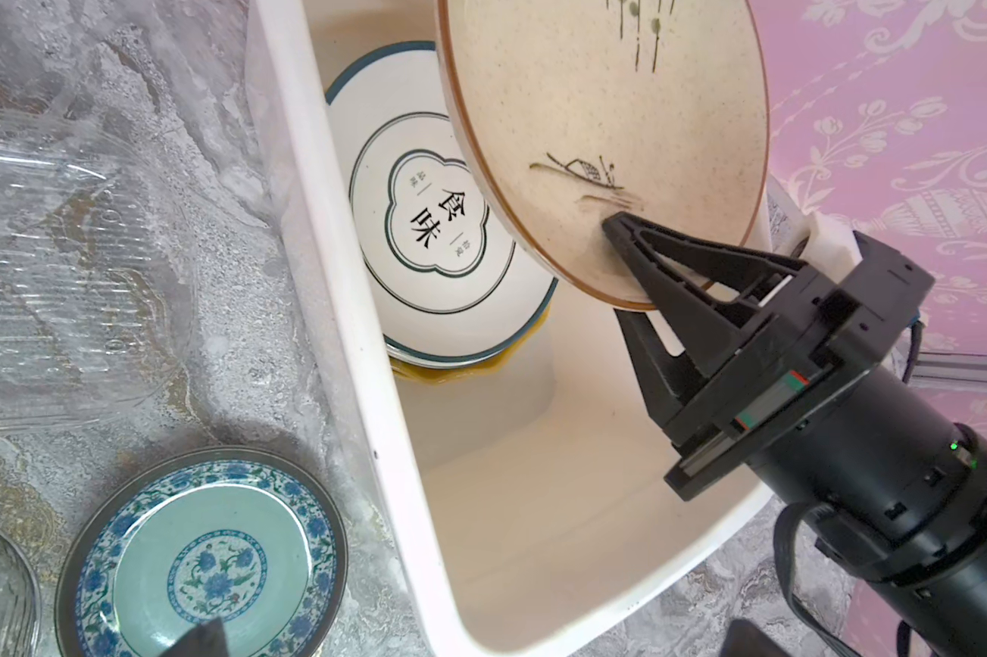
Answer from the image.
Based on the image, should the gripper go right or left to line up with the teal patterned plate seen at x=200, y=565?
left
The teal patterned plate seen at x=200, y=565: which way does the white plastic bin seen at x=380, y=416 have to move to get there, right or left?
left
Does the teal patterned plate seen at x=200, y=565 lie closer to the camera than the white plastic bin seen at x=380, y=416, or farther from it?
farther
For the teal patterned plate seen at x=200, y=565 to reach the white plastic bin seen at x=380, y=416, which vertical direction in the image does it need to move?
up
